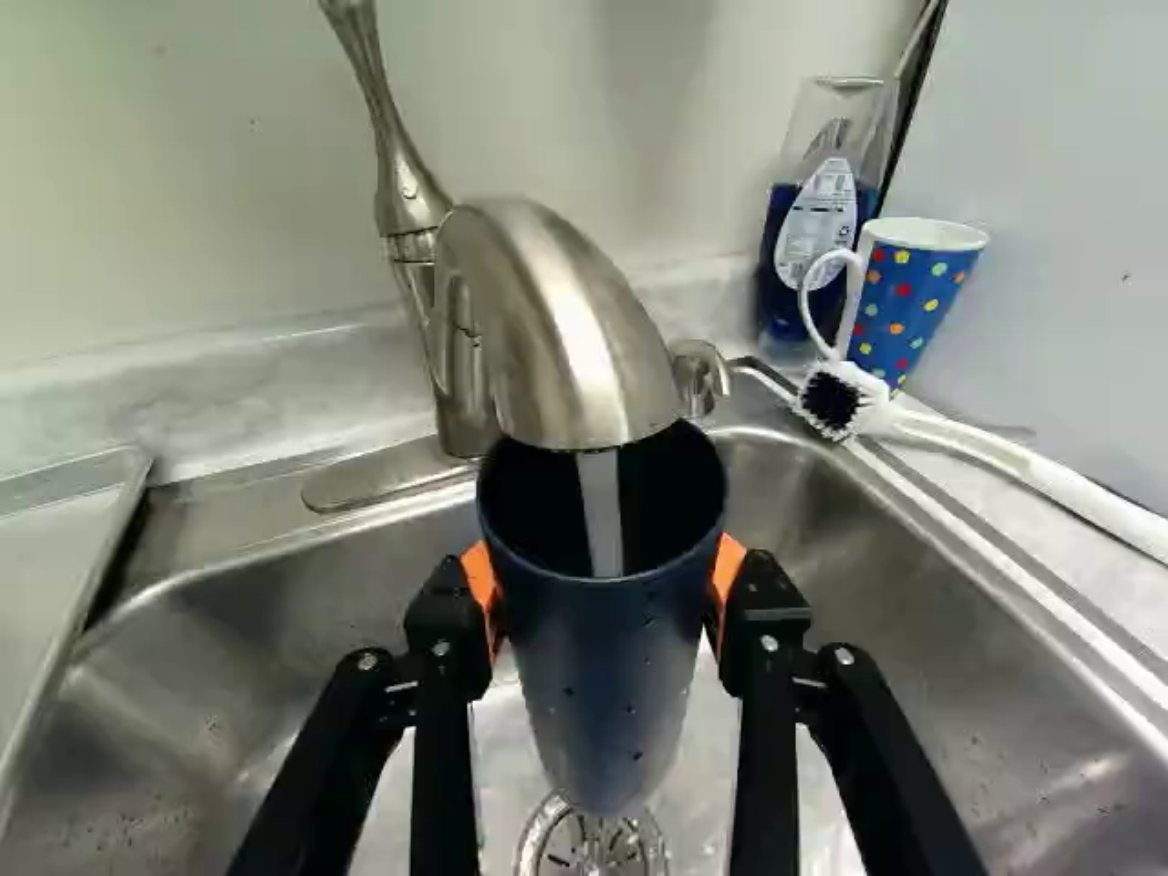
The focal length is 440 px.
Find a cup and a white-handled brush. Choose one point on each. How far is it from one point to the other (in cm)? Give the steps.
Cup: at (909, 265), depth ~ 33.3 cm
White-handled brush: at (845, 402), depth ~ 35.5 cm
Difference in the image plane ~ 10.9 cm
Depth difference = 35.5 - 33.3 = 2.2 cm
Distance = sqrt(difference in the image plane**2 + depth difference**2) = sqrt(10.9**2 + 2.2**2) = 11.1 cm
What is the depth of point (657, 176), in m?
0.395
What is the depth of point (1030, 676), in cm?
25.4
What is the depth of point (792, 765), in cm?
9.4
